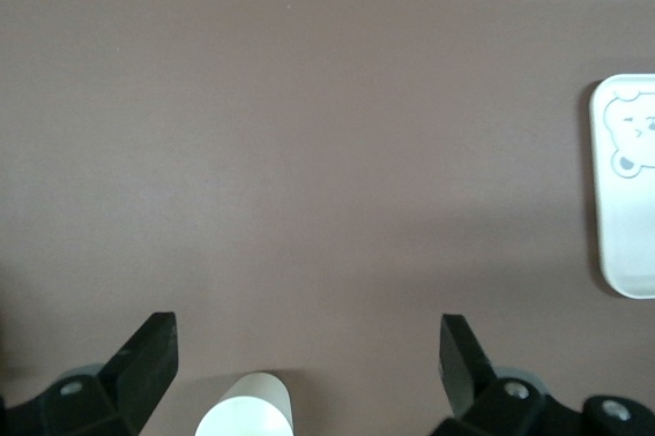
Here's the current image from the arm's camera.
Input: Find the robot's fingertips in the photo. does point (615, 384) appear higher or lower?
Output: Point (615, 384) is lower in the photo.
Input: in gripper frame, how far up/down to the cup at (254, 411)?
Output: It's 136 mm down in the gripper's frame.
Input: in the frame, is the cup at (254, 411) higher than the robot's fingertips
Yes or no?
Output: No.
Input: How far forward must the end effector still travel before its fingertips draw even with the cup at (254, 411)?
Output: That'd be 161 mm.
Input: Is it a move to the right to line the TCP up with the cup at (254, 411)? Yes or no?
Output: No.
